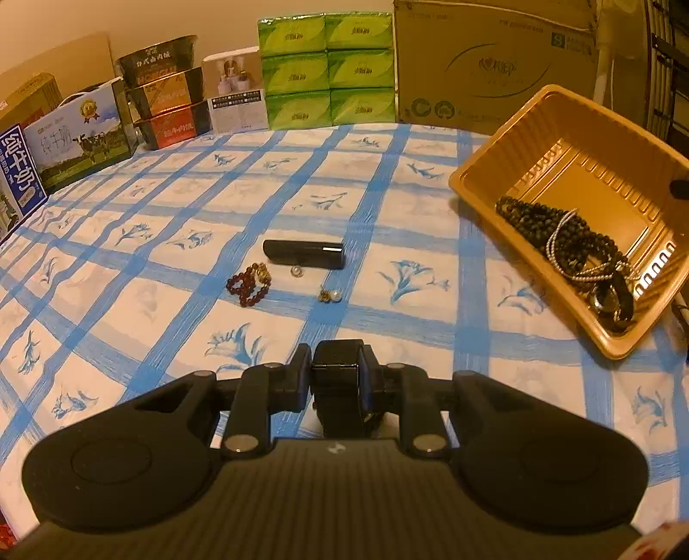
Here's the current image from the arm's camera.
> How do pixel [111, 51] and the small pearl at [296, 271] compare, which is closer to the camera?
The small pearl at [296, 271]
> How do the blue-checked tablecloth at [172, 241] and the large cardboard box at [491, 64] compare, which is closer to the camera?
The blue-checked tablecloth
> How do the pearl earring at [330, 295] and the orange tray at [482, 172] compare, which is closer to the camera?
The pearl earring
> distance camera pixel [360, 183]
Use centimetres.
41.0 cm
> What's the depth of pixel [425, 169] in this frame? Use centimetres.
43.6 cm
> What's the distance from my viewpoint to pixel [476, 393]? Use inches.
3.1 in
